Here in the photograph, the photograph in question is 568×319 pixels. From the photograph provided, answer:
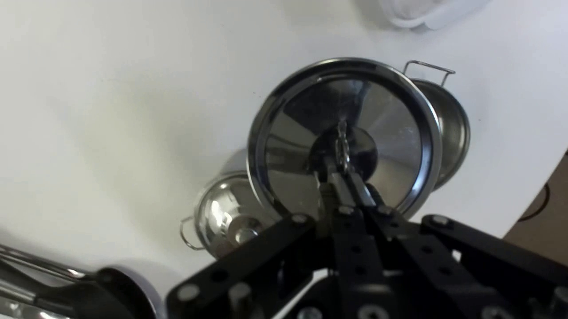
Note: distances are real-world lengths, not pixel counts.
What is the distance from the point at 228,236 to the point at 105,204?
7.05 inches

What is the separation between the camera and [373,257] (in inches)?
3.76

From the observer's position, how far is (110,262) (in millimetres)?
383

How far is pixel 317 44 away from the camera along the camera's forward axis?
0.898 ft

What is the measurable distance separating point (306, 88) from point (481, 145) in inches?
7.69

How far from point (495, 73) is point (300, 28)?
0.533 feet

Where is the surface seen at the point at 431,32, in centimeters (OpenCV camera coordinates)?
(11.7, -10.3, 26.0)

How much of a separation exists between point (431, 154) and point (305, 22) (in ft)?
0.51

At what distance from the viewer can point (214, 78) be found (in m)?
0.29

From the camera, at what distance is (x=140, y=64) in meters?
0.30

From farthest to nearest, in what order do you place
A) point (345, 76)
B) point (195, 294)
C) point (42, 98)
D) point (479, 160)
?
point (42, 98)
point (479, 160)
point (345, 76)
point (195, 294)

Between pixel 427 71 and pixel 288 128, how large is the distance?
0.16 m

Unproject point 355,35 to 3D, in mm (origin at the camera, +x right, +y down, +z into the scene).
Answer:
(57, -103, 268)

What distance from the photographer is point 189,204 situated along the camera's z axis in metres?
0.34

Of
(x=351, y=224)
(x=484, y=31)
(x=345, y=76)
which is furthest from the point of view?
(x=484, y=31)

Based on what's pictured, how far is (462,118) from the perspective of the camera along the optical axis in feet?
0.78

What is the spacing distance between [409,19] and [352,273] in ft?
0.73

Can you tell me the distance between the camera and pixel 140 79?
11.90 inches

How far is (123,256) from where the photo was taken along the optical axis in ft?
1.24

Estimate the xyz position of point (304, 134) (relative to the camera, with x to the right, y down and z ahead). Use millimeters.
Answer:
(11, -15, 184)

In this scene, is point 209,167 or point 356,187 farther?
point 209,167

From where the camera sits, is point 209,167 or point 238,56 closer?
point 238,56

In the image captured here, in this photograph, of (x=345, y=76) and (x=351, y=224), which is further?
(x=345, y=76)
